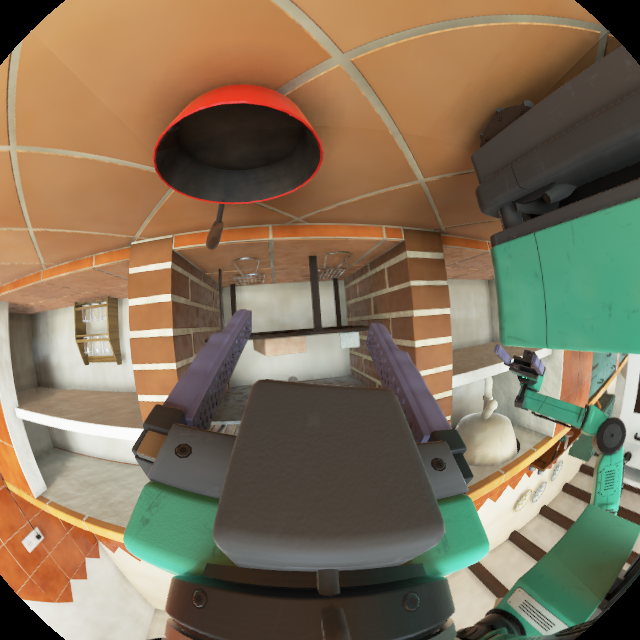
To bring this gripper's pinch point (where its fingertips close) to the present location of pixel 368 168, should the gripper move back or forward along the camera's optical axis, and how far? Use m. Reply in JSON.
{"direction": "forward", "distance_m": 0.122}

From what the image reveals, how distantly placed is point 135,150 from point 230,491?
0.322m

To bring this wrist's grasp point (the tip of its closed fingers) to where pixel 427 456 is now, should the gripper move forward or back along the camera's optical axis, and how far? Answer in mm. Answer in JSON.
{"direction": "back", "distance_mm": 112}

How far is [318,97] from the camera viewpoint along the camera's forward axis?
0.528 feet

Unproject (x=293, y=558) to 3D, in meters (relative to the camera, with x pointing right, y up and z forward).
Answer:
(-0.003, -0.028, 0.019)

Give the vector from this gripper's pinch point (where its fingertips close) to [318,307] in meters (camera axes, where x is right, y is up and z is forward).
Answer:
(0.003, 0.036, 0.441)

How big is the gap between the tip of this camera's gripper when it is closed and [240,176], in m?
0.234

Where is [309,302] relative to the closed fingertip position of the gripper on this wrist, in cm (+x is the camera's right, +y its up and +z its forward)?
(-3.7, 7.7, 84.9)

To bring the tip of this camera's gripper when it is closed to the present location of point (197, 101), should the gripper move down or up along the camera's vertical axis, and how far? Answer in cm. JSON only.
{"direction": "up", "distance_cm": 18.1}

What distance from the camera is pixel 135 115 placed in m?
0.126

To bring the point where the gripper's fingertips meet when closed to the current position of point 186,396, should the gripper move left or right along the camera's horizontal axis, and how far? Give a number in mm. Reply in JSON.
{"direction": "left", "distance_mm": 43}

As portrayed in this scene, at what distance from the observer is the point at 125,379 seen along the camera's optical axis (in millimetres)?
859

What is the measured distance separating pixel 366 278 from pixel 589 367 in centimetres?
149.6

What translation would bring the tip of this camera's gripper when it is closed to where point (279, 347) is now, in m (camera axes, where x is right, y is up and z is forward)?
(-0.095, -0.063, 0.438)

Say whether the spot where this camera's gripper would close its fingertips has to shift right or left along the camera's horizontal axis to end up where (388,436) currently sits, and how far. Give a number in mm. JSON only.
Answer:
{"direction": "right", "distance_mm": 18}

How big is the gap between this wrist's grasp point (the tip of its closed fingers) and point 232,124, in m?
0.215

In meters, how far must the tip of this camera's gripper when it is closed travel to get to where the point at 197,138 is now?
0.232

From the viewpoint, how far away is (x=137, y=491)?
64.6cm

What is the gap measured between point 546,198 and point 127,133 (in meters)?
0.399

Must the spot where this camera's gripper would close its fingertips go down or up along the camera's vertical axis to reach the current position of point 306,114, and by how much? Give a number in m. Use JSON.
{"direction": "up", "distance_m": 0.208}
